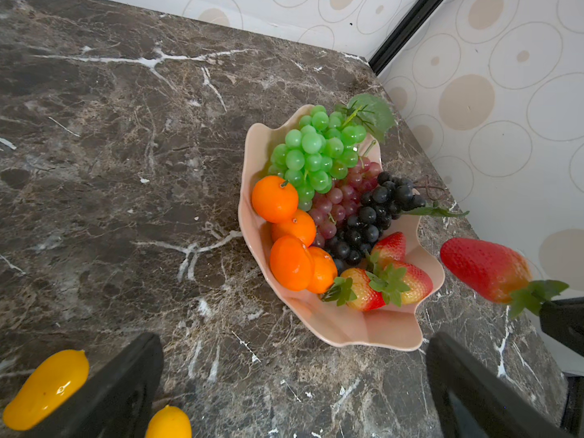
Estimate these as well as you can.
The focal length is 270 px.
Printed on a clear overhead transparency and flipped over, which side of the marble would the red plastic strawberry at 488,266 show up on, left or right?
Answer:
left
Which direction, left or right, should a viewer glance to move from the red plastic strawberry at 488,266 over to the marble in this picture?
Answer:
left
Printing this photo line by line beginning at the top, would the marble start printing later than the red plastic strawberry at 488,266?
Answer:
no
